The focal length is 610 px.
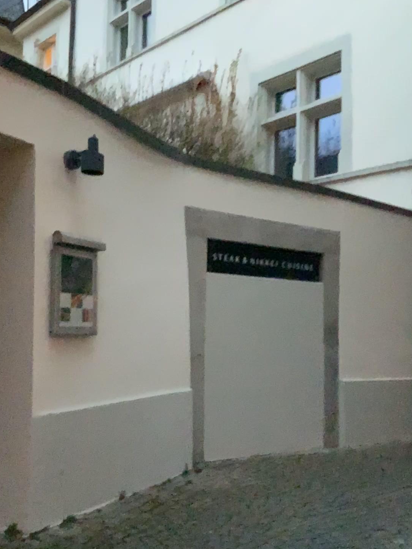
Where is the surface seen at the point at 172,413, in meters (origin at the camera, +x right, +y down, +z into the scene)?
(-0.25, 1.05, 4.57)

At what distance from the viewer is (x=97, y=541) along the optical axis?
3.13 metres

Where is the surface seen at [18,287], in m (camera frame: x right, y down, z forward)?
(-1.04, 0.07, 3.38)

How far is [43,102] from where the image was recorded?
3483mm

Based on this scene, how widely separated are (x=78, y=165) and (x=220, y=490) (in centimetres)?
236

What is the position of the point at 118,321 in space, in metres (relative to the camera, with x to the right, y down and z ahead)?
(-0.59, 0.32, 4.06)

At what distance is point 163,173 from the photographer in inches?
185

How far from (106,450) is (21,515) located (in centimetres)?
71

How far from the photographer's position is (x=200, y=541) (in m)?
3.22

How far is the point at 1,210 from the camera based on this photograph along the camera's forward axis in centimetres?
348

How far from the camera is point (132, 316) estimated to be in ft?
13.8

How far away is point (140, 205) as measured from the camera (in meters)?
4.43

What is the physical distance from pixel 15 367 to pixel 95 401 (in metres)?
0.60

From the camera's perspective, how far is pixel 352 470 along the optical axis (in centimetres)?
489

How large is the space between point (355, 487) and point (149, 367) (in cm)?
170

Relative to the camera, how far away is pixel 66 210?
11.8 ft
